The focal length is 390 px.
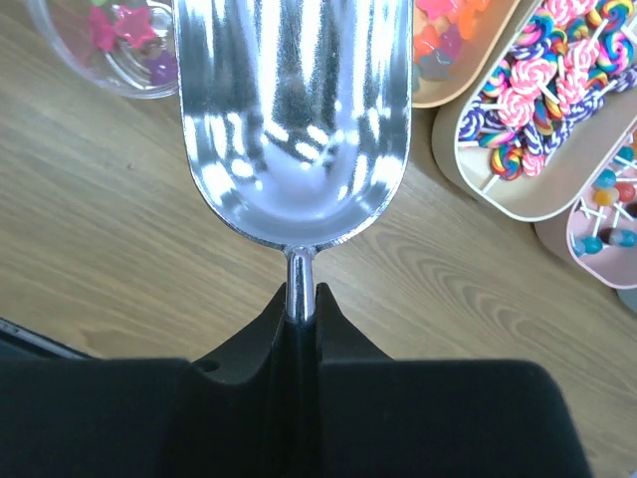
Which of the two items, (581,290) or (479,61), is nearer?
(479,61)

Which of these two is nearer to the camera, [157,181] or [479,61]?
[479,61]

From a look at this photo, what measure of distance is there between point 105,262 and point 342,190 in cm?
22.1

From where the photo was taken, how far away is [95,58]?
226 millimetres

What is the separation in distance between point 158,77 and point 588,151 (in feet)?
0.917

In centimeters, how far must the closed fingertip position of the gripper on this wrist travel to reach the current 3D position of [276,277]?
13.8

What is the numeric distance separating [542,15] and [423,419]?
0.280 meters

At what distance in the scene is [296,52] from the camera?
9.0 centimetres

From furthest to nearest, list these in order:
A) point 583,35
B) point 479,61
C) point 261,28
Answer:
point 583,35
point 479,61
point 261,28

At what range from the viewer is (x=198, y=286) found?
278mm

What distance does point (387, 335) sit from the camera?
0.313 meters

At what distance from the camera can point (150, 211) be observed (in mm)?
257

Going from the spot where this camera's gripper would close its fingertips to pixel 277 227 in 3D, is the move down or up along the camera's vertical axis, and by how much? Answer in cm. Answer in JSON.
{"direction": "up", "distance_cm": 2.3}

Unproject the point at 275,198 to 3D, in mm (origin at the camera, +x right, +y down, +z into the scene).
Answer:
(-12, -11, 104)

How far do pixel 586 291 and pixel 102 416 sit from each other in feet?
1.269

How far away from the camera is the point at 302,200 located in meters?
0.104

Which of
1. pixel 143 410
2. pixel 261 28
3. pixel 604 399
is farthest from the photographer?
pixel 604 399

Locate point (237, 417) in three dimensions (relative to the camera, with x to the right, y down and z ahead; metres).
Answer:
(-0.011, 0.023, 0.050)

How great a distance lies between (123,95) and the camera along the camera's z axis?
0.218m

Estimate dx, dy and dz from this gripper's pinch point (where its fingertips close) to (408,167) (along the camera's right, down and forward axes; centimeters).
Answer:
(6.7, -7.1, 12.5)

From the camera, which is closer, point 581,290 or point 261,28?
point 261,28

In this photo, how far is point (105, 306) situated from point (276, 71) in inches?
9.61

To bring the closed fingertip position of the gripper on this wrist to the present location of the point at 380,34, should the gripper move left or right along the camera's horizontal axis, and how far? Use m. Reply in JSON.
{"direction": "right", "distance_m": 0.020}

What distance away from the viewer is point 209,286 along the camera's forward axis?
27.9 centimetres

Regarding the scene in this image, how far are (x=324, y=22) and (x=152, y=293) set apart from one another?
0.238m

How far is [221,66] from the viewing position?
0.304 ft

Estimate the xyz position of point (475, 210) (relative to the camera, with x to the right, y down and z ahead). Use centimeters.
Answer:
(11.5, -2.3, 29.2)
